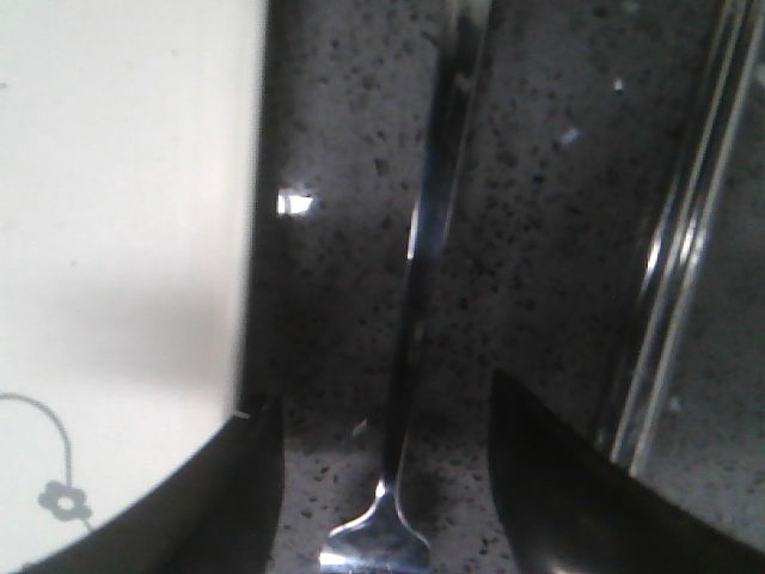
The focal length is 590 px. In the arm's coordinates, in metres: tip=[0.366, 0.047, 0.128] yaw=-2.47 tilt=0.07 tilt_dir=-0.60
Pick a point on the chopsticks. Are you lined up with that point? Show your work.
Chopsticks: at (675, 264)
Going straight down, the gripper lands at: (394, 397)
Offset right in the image ~ 0.058 m
Offset up in the image ~ 0.029 m
Image right, in the arm's axes = (cos(yaw), sin(yaw)) = (cos(-2.47), sin(-2.47)) = (-0.783, -0.622)
Image up, in the arm's axes = (-sin(yaw), cos(yaw)) = (0.622, -0.783)
Move = offset right * image right + offset up * image up = 0.058 * (-0.783, -0.622) + 0.029 * (0.622, -0.783) = (-0.027, -0.059) m
New position = tip + move = (0.366, 0.047) + (-0.027, -0.059) = (0.339, -0.012) m
Distance to move = sqrt((-0.027)**2 + (-0.059)**2) = 0.065 m
Lined up (within 0.02 m)? 0.065 >= 0.02, so no
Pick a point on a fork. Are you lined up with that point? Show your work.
Fork: at (418, 300)
Going straight down, the gripper lands at: (394, 397)
Offset right in the image ~ 0.006 m
Offset up in the image ~ 0.022 m
Image right, in the arm's axes = (cos(yaw), sin(yaw)) = (cos(-2.47), sin(-2.47)) = (-0.783, -0.622)
Image up, in the arm's axes = (-sin(yaw), cos(yaw)) = (0.622, -0.783)
Move = offset right * image right + offset up * image up = 0.006 * (-0.783, -0.622) + 0.022 * (0.622, -0.783) = (0.009, -0.021) m
New position = tip + move = (0.366, 0.047) + (0.009, -0.021) = (0.375, 0.026) m
Distance to move = sqrt(0.009**2 + (-0.021)**2) = 0.023 m
Lined up (within 0.02 m)? 0.023 >= 0.02, so no
